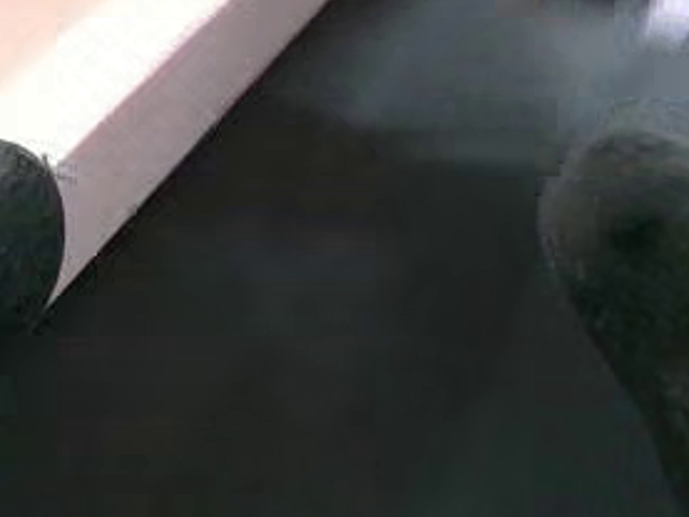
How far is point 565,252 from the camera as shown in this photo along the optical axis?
0.099 metres

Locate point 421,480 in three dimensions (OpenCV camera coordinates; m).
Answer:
(0.012, 0.036, 0.173)

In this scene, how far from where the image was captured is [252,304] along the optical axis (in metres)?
0.196

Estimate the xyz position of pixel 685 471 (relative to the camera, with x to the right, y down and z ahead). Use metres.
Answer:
(0.026, 0.016, 0.083)

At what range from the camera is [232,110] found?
229mm

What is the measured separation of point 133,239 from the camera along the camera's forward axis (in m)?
0.201

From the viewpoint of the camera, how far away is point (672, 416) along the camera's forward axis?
0.085 meters

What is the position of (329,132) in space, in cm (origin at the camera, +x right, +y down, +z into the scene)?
(-0.3, -2.9, 23.0)

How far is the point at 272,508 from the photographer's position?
0.168 meters

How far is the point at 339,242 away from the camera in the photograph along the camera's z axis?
21.0 centimetres

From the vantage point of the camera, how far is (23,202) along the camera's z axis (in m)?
0.088

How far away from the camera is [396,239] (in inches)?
8.37
